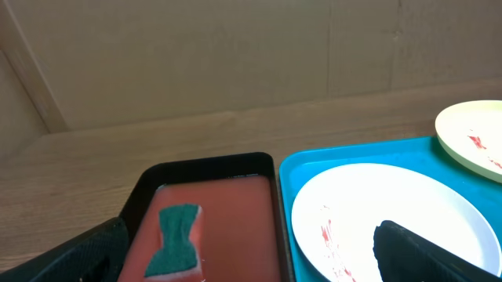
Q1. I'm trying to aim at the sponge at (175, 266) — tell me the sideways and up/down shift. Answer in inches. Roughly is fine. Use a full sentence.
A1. Getting the TCP in line with the sponge at (175, 266) takes 3 inches to the left and 5 inches down.

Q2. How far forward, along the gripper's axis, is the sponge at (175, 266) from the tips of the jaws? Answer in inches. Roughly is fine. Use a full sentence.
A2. The sponge at (175, 266) lies ahead of the gripper tips, along the gripper axis, by 4 inches.

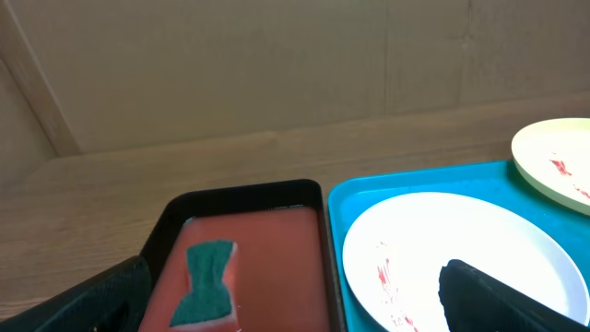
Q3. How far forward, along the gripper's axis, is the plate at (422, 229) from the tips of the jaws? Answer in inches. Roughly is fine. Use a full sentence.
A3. The plate at (422, 229) lies ahead of the gripper tips, along the gripper axis, by 7 inches.

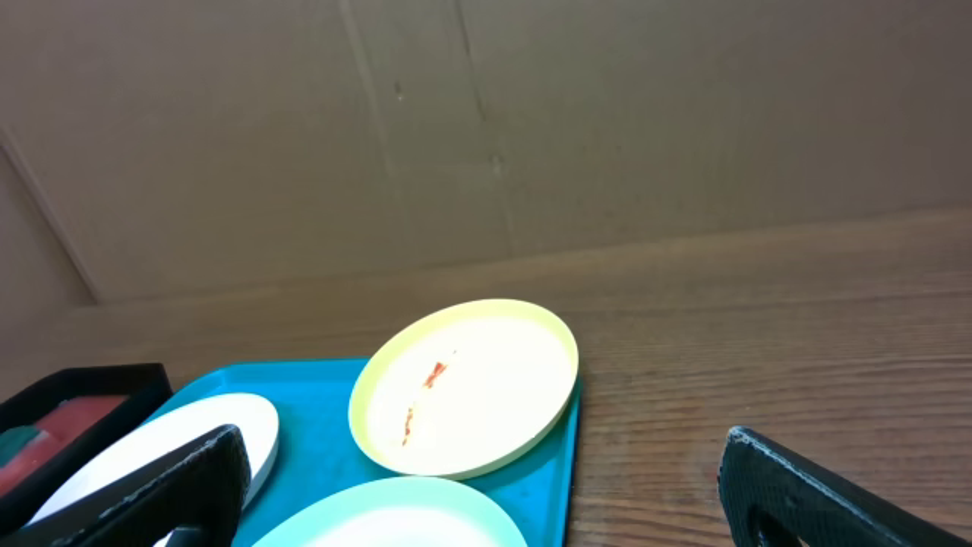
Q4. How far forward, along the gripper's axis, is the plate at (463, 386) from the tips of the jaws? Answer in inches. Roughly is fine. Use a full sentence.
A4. The plate at (463, 386) lies ahead of the gripper tips, along the gripper axis, by 10 inches.

